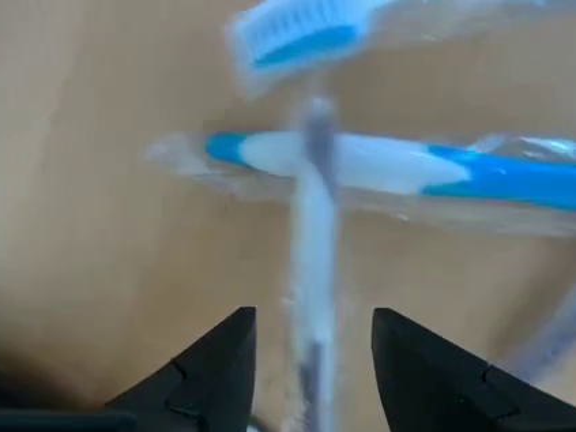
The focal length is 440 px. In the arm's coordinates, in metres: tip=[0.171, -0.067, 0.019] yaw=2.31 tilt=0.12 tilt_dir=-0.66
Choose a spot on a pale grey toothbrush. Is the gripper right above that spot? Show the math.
Pale grey toothbrush: at (307, 340)
Going straight down, the gripper lands at: (315, 287)
Gap right in the picture ≈ -0.002 m
Gap up in the picture ≈ -0.016 m
Picture right, in the arm's axes = (cos(yaw), sin(yaw)) = (cos(2.31), sin(2.31)) = (-0.674, 0.739)
Picture up, in the arm's axes = (-sin(yaw), cos(yaw)) = (-0.739, -0.674)
Move = gap right × picture right + gap up × picture up = -0.002 × (-0.674, 0.739) + (-0.016) × (-0.739, -0.674) = (0.013, 0.009) m
Goal = tip + move = (0.171, -0.067) + (0.013, 0.009) = (0.184, -0.058) m
Length of the move = √(0.013² + 0.009²) = 0.016 m
Lined up (within 0.02 m)? 0.016 < 0.02, so yes
